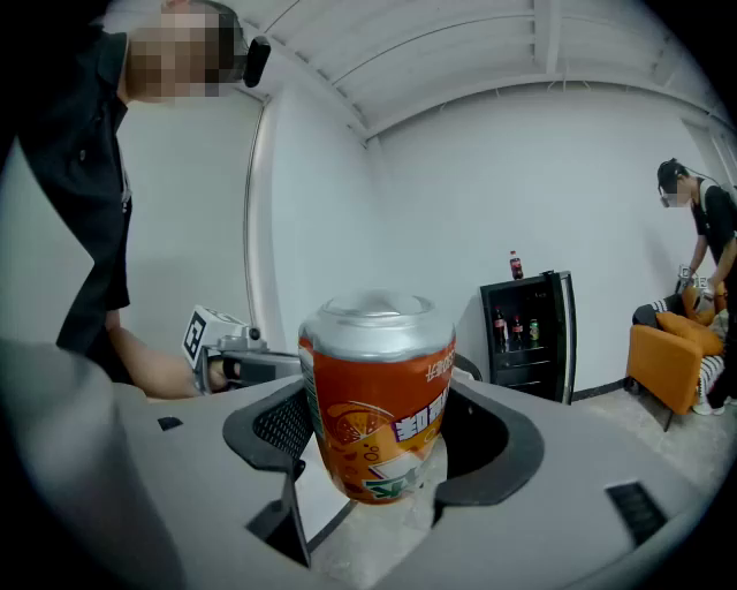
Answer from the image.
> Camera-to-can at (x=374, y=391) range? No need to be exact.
Roughly 2 in.
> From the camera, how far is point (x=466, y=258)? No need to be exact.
Roughly 46 in.
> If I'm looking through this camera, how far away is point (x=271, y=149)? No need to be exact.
Roughly 25 in.
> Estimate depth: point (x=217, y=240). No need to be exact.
Roughly 22 in.
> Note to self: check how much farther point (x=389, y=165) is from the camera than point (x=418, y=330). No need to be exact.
Roughly 53 in.
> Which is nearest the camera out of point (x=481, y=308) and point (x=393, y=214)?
Point (x=481, y=308).
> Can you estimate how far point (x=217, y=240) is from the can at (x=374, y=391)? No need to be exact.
Roughly 33 in.
